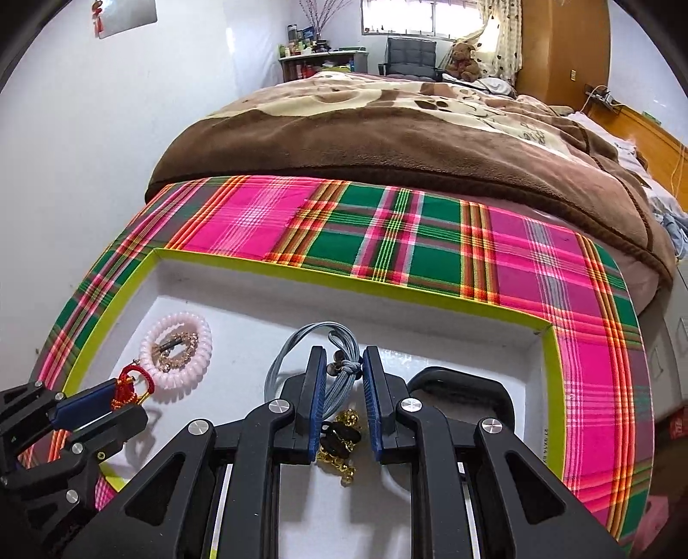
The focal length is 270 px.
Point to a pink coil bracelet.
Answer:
[179,348]

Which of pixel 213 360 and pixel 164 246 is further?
pixel 164 246

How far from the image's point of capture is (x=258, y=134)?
0.546 meters

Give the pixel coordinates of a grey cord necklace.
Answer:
(350, 367)

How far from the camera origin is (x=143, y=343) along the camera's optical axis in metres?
0.130

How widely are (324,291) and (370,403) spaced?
0.072 meters

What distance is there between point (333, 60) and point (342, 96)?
1.818 m

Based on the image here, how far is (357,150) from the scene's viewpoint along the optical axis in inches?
19.78

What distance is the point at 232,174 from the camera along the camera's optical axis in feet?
1.828

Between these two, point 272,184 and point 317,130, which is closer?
point 272,184

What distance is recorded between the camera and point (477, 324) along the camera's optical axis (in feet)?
0.417

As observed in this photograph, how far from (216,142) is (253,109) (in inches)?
6.64

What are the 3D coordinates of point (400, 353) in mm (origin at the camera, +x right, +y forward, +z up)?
(32, 140, -36)

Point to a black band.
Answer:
(465, 387)

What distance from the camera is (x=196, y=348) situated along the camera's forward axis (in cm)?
14.0

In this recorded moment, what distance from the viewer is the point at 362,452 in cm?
10.8

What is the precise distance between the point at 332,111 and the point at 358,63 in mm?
2001

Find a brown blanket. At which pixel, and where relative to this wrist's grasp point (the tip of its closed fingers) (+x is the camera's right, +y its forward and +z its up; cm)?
(409, 142), offset (14.2, 36.0, 34.7)

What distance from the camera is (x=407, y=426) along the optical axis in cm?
7.3

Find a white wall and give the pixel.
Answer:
(86,151)

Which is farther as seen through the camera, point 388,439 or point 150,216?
point 150,216

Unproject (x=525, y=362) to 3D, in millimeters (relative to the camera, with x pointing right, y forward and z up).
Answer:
(107, 123, -43)
